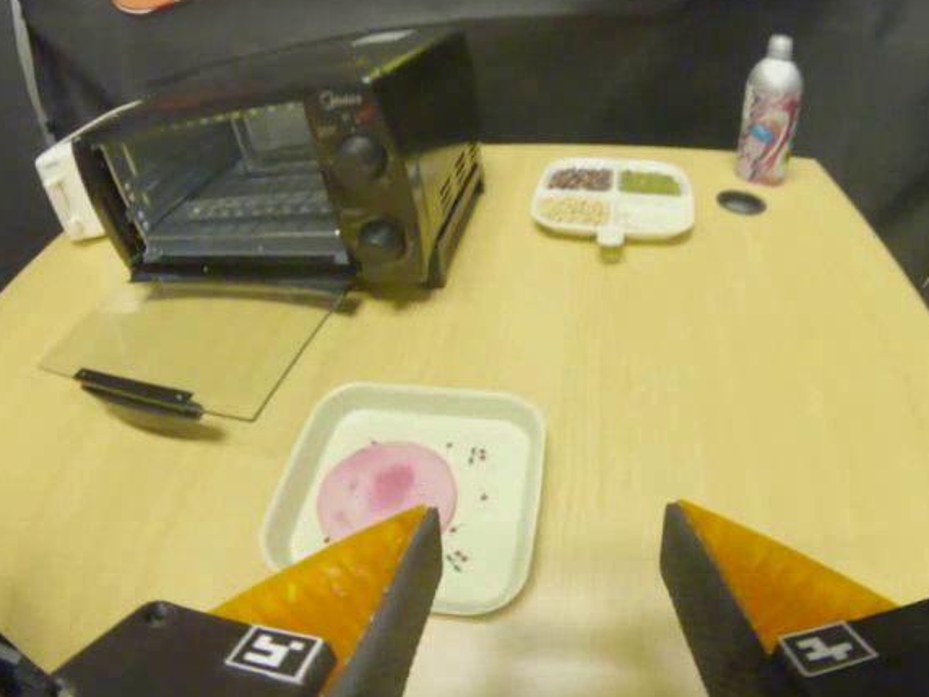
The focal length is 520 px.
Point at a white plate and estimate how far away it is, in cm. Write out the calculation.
Pixel: (642, 216)
Edge pixels: (531, 202), (692, 202)
Apparent size = 692 - 531 = 161 px
True size: about 15.7 cm
Depth = focal length * true size / apparent size = 520 * 15.7 / 161 = 50.7 cm
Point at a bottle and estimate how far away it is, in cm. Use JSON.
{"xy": [772, 83], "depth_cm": 45.4}
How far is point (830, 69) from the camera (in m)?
0.576
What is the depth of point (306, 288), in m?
0.397
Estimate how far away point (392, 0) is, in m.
0.577
